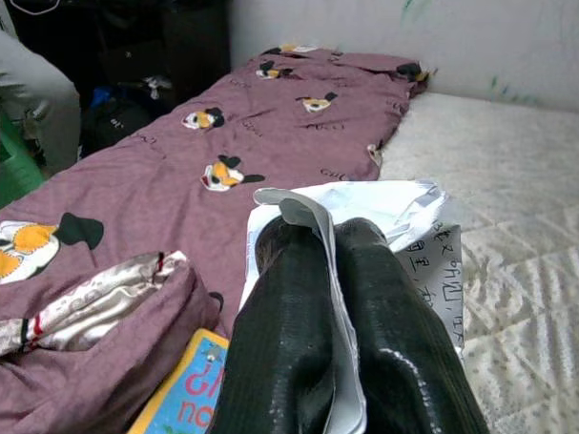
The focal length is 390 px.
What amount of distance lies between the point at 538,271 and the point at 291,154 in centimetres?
53.7

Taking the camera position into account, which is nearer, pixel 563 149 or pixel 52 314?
pixel 52 314

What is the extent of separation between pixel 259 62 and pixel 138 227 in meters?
0.928

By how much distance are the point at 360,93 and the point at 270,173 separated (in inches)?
20.08

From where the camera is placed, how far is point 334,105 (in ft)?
3.677

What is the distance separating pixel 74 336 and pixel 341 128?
76.4 centimetres

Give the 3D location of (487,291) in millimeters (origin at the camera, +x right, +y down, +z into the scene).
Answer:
(303, 114, 594)

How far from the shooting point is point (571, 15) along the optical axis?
43.19 inches

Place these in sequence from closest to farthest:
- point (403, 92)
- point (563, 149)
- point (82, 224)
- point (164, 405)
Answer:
point (164, 405), point (82, 224), point (563, 149), point (403, 92)

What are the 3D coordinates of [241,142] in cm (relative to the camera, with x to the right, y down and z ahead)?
(-11.8, -18.1, 95.7)

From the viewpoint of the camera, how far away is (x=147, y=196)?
2.496 ft

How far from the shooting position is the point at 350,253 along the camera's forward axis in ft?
0.245

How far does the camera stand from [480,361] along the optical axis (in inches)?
19.57

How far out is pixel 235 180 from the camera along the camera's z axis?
2.671 ft

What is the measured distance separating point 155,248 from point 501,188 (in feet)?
2.332

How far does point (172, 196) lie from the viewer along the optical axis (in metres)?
0.758

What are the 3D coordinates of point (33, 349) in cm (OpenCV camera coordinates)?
(-30.1, 15.6, 46.1)

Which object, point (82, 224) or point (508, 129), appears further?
point (508, 129)

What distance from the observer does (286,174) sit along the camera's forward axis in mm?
830

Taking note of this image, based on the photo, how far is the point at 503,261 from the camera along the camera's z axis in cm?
64.7

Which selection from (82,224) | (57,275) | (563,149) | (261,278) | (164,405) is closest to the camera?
(261,278)

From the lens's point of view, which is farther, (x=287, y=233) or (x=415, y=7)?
(x=415, y=7)

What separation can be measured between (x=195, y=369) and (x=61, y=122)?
0.998m
